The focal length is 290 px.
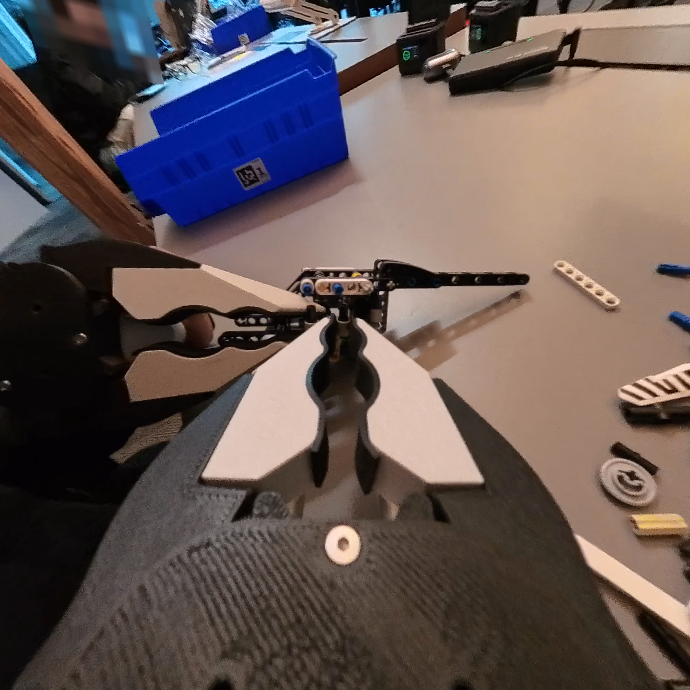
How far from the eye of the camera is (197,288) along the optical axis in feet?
0.459

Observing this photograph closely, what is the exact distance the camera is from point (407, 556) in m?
0.049

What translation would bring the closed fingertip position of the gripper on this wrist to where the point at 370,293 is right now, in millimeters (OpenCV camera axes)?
(14, -14, 8)

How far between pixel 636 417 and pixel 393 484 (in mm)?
144

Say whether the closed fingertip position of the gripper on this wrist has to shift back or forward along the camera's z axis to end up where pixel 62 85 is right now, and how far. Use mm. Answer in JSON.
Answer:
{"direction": "forward", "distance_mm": 1260}

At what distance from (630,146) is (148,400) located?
1.370 feet

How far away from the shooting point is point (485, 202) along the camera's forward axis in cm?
26.7

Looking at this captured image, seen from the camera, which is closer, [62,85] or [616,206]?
[616,206]

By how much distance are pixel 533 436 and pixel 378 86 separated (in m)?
0.655

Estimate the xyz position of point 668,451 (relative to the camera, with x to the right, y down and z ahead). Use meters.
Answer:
(0.147, 0.049, 0.132)

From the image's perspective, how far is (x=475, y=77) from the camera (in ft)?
1.298

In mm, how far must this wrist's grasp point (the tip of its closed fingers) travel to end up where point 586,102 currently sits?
395

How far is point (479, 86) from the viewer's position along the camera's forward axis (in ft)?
1.317

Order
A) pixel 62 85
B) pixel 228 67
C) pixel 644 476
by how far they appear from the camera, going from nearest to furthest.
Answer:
pixel 644 476 < pixel 228 67 < pixel 62 85

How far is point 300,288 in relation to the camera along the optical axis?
0.527 feet

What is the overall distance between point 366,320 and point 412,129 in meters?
0.373

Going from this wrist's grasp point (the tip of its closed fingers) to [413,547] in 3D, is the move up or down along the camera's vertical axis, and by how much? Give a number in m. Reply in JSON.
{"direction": "down", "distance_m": 0.049}

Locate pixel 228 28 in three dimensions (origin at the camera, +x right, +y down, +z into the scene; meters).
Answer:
(-0.527, -1.434, 1.312)

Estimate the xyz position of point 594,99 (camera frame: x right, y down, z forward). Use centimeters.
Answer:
(27.0, -26.6, 31.4)

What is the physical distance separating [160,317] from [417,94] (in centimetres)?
54.4

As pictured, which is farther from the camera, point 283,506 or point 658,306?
point 658,306

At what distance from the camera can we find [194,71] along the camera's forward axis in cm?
119.5

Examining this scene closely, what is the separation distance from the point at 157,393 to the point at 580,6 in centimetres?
374.4

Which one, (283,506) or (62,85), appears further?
(62,85)

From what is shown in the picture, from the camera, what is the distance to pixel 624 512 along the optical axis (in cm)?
12.4

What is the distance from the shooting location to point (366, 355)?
0.342 ft

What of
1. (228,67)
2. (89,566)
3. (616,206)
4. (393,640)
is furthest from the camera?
(228,67)
